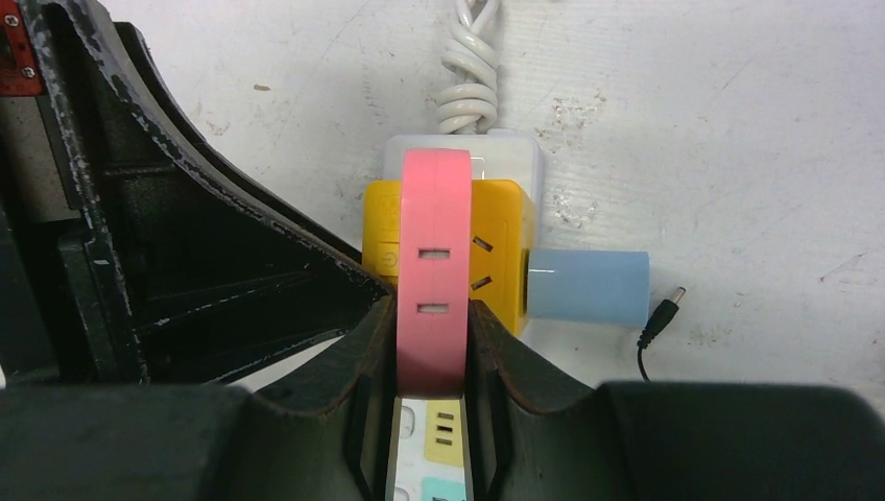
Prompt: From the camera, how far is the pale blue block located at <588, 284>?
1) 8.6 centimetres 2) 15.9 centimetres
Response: 2) 15.9 centimetres

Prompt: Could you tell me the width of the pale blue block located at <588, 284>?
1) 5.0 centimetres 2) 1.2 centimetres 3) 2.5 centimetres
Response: 3) 2.5 centimetres

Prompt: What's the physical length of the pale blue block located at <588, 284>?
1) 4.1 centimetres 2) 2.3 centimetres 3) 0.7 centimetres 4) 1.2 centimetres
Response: 1) 4.1 centimetres

